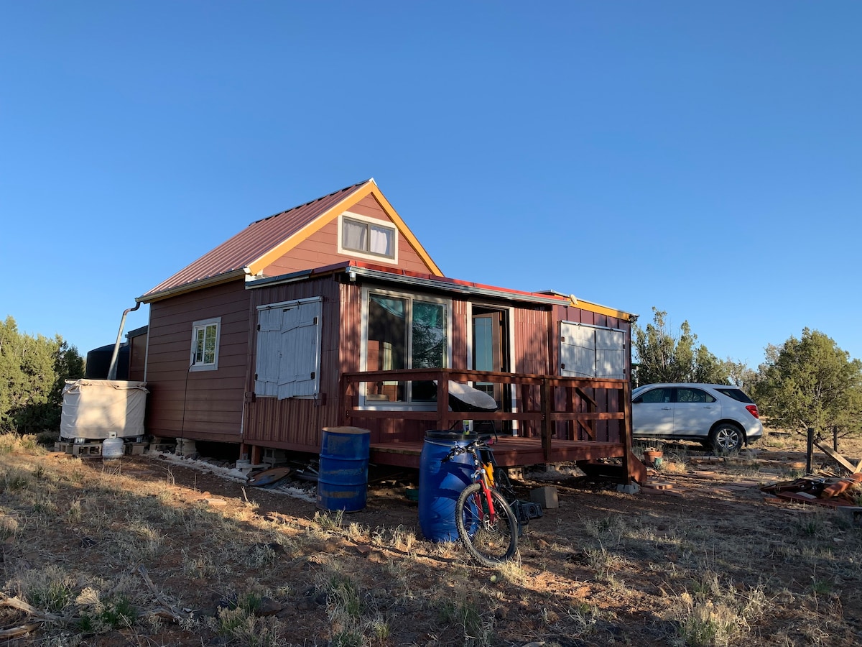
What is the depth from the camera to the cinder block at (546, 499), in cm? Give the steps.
Edge pixels: (529, 497), (558, 497)
Real size parallel to the image plane ≈ 34.6 cm
Apparent size = 558 − 529 = 29 px
Focal length ≈ 590 px
Distance from the camera = focal length × real size / apparent size = 590 × 34.6 / 29 = 703.9 cm
